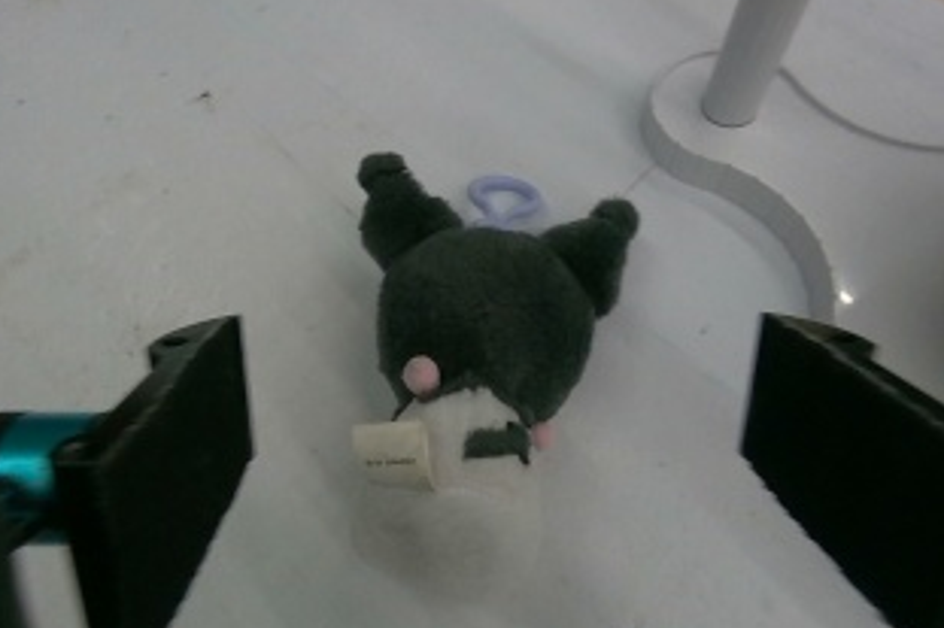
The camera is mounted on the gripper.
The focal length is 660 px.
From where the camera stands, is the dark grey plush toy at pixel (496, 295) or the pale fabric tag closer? That's the pale fabric tag.
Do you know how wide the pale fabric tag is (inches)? Around 0.6 inches across.
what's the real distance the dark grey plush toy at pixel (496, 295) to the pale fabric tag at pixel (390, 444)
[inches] It's about 2.0 inches.
